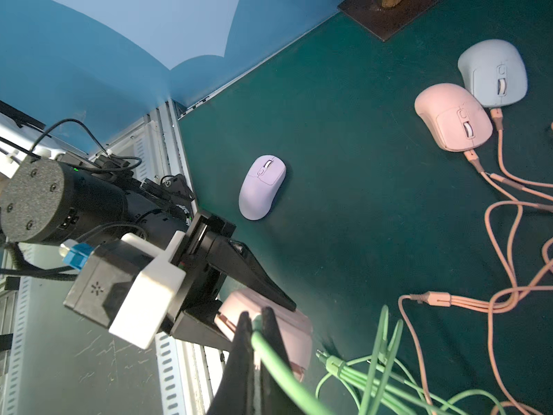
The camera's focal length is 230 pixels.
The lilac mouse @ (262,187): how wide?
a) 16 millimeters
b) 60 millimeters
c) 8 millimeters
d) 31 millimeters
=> b) 60 millimeters
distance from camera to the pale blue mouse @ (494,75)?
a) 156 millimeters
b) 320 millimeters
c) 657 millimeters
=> b) 320 millimeters
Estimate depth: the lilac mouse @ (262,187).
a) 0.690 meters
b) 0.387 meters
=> b) 0.387 meters
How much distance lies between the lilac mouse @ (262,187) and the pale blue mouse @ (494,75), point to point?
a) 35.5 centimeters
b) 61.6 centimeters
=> a) 35.5 centimeters
